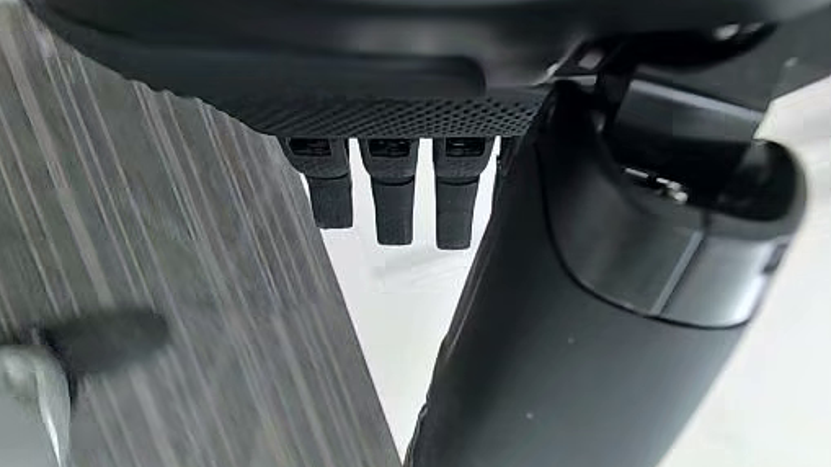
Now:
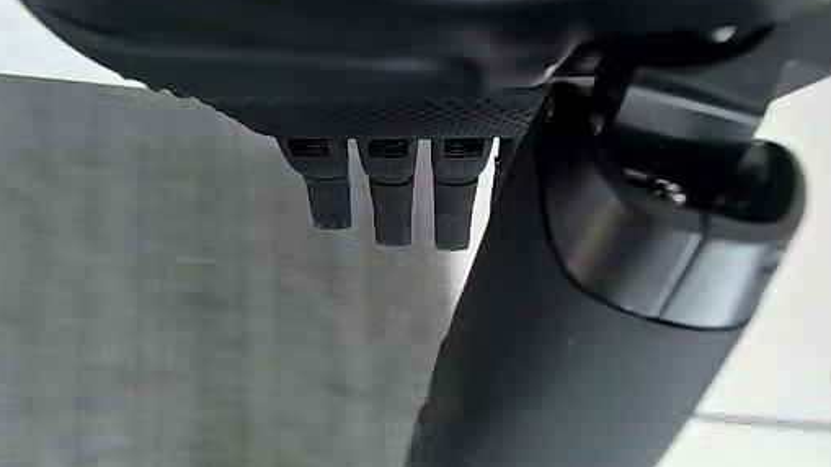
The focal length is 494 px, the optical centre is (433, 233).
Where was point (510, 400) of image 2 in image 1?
on the gripper
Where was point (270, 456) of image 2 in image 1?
[122, 402]
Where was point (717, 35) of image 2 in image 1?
on the gripper
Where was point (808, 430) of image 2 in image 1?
hidden
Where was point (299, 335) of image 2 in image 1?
[125, 272]
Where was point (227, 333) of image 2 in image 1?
[31, 285]
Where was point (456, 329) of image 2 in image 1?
on the gripper
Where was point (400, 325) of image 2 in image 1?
[242, 243]
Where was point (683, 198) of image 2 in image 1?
on the gripper
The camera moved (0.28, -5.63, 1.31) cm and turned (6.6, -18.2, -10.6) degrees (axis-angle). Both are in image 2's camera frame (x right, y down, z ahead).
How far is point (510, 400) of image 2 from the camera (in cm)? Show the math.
Same point in image 1: it moves with the camera, so can't triangulate
Depth ≈ 6.2 cm
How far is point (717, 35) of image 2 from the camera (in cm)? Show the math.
Same point in image 1: it moves with the camera, so can't triangulate
Depth ≈ 5.3 cm
